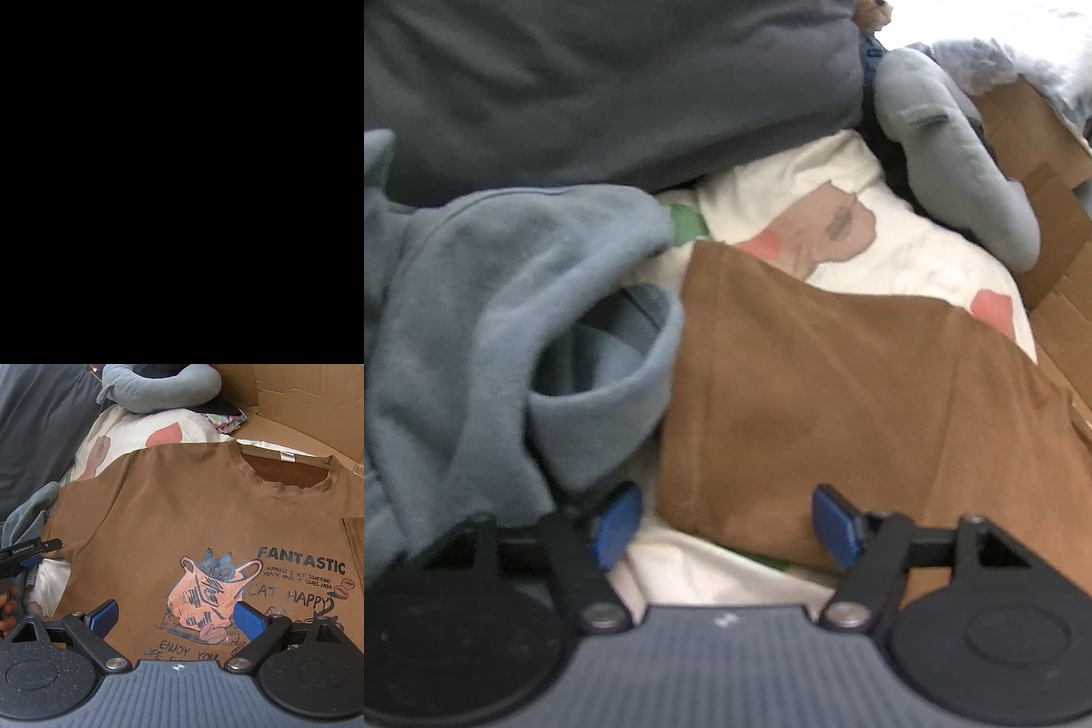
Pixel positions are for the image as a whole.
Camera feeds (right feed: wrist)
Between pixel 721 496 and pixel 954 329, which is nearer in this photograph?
pixel 721 496

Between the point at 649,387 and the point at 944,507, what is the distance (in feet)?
0.544

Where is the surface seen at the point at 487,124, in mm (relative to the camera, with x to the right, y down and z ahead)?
(-141, -145, 184)

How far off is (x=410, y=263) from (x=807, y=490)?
18.3cm

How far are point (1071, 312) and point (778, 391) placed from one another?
0.553m

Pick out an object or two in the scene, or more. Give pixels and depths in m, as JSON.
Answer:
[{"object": "dark grey duvet", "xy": [562, 83], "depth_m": 0.201}]

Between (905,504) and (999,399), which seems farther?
(999,399)

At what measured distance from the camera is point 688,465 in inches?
6.11

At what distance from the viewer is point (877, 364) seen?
239 millimetres

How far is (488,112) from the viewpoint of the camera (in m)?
0.180

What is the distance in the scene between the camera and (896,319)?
266 millimetres

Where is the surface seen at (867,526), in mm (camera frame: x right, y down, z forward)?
(38, 44, 102)

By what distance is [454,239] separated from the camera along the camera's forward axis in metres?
0.126

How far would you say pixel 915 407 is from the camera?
22.5 cm

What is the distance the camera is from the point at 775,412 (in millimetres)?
191

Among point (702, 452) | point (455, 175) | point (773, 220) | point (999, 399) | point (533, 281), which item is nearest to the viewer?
point (533, 281)

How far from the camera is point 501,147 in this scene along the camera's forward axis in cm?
19.8

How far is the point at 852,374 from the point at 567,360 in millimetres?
152
